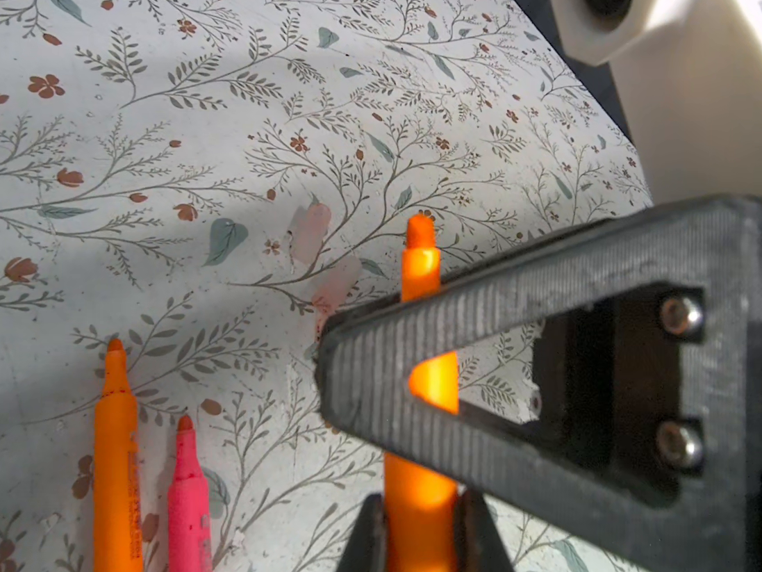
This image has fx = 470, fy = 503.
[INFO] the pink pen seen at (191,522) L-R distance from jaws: left 9.1 centimeters
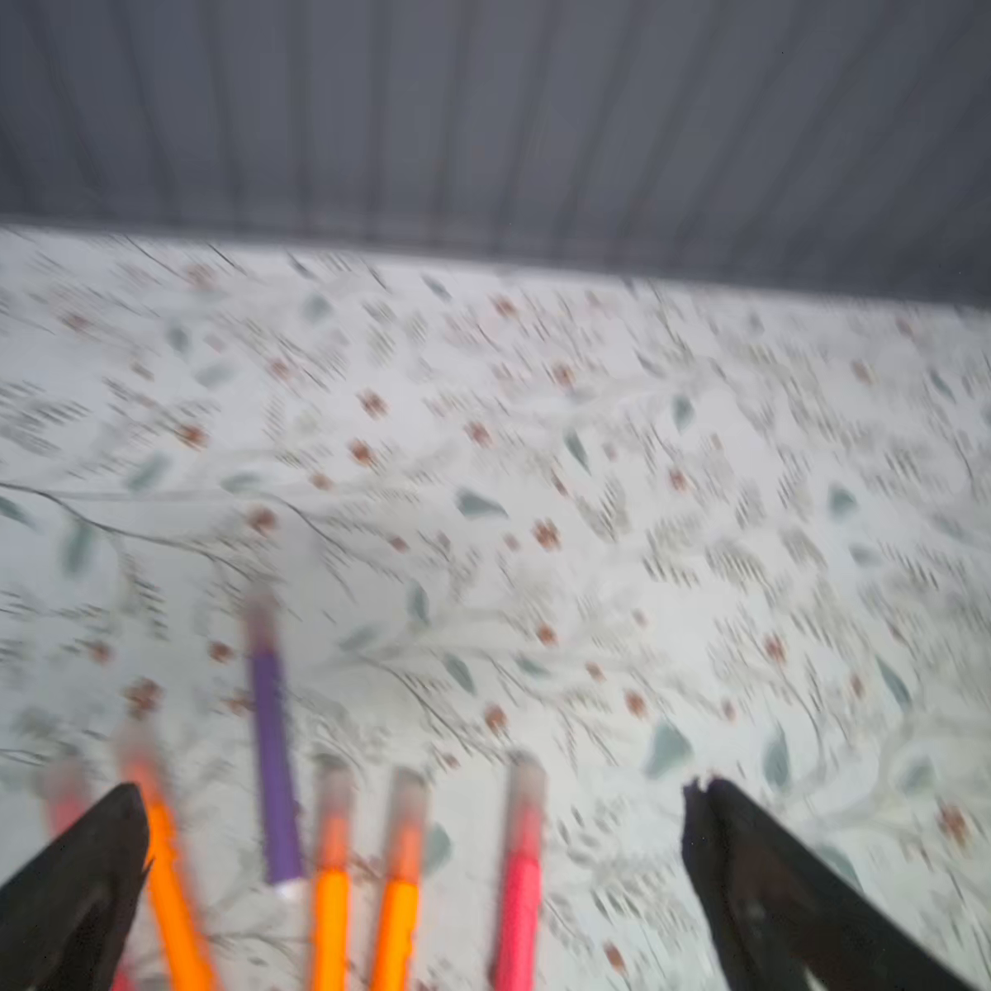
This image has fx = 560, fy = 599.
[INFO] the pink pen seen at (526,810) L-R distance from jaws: right 5.1 centimeters
